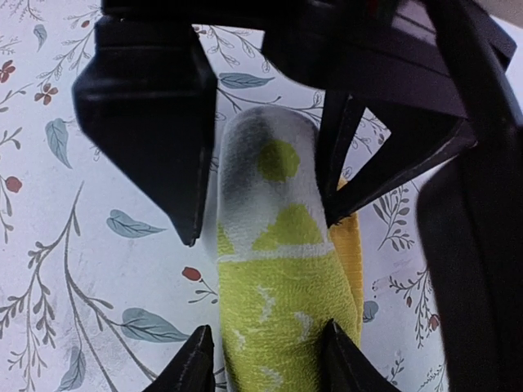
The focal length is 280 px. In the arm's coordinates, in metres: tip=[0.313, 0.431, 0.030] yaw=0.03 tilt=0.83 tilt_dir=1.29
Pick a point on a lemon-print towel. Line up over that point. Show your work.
Lemon-print towel: at (283, 282)
Where the gripper would land: (266, 336)
Offset right in the image ~ 0.000 m
Offset up in the image ~ 0.020 m
Image right, in the arm's axes = (cos(yaw), sin(yaw)) = (cos(0.03), sin(0.03)) = (1.000, 0.030)
Image up, in the arm's axes = (-sin(yaw), cos(yaw)) = (-0.030, 1.000)
Move = offset right * image right + offset up * image up = 0.000 * (1.000, 0.030) + 0.020 * (-0.030, 1.000) = (-0.001, 0.020) m
Goal = tip + move = (0.313, 0.431) + (-0.001, 0.020) = (0.312, 0.451) m
Distance to move = sqrt((-0.001)**2 + 0.020**2) = 0.02002 m
Lined up before the move (within 0.02 m)? 0.02002 >= 0.02, so no
